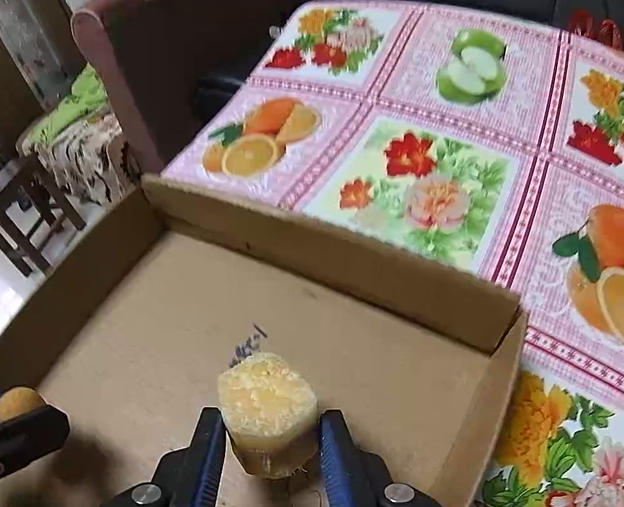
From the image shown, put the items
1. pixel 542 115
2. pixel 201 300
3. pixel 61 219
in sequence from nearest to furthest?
1. pixel 201 300
2. pixel 542 115
3. pixel 61 219

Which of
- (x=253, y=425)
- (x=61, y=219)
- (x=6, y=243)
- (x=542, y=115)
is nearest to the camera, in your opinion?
(x=253, y=425)

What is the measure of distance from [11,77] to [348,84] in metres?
2.97

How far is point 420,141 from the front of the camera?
236 millimetres

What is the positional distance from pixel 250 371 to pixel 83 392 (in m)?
0.11

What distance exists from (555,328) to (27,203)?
2.60m

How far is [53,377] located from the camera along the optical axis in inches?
6.63

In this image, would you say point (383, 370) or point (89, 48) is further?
point (89, 48)

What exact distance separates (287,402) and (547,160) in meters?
0.21

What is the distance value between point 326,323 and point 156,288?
96 mm

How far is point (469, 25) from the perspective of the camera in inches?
10.36

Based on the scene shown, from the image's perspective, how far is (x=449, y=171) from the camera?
0.718 feet

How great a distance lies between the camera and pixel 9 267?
166.9cm

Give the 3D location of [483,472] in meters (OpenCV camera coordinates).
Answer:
(0.050, 0.058, 0.089)

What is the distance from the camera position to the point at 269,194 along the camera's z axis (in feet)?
0.78

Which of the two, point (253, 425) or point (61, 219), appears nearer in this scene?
point (253, 425)

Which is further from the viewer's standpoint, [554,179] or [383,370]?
[554,179]

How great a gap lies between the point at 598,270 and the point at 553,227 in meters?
0.03

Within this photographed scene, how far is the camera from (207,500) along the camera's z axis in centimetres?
7.4

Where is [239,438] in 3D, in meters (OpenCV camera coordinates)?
(-0.021, 0.054, 0.104)

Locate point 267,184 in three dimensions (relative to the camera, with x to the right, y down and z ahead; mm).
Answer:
(-27, -44, 242)

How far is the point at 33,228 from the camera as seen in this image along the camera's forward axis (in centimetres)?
164.2

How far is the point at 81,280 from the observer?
0.617 ft
